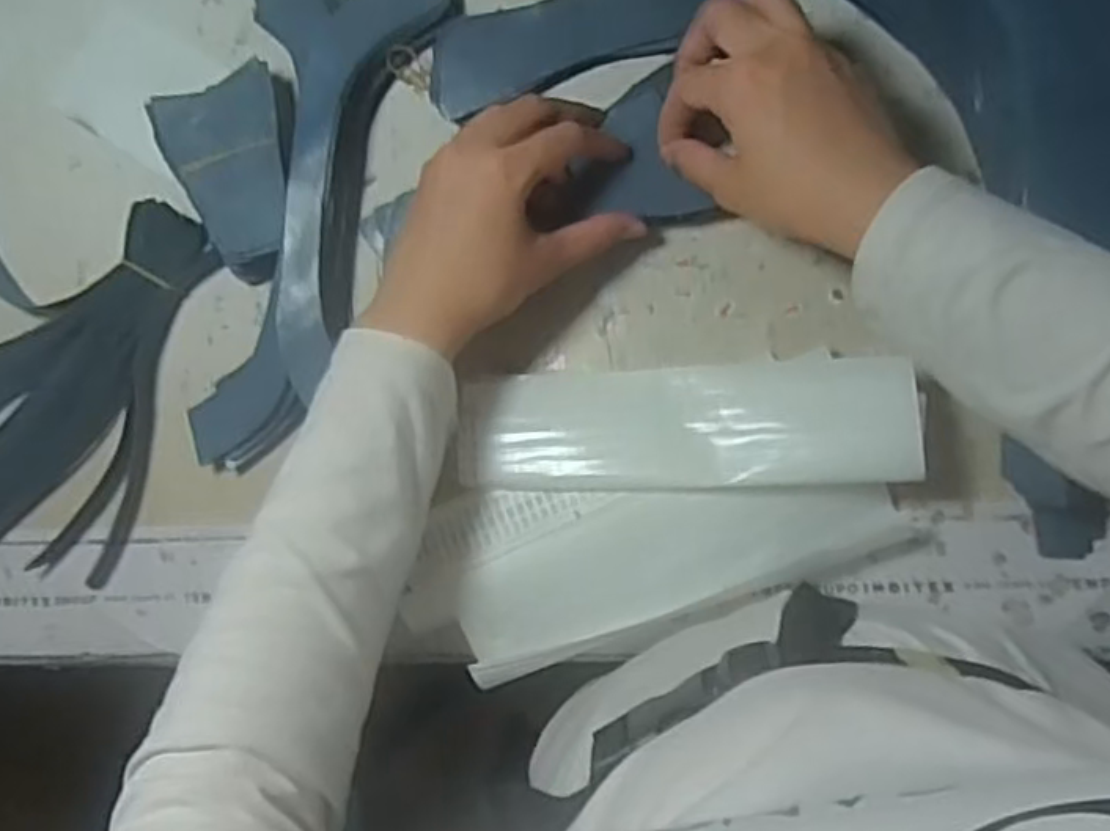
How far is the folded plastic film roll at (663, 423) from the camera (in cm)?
44.4
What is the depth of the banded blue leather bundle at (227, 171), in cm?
49.5
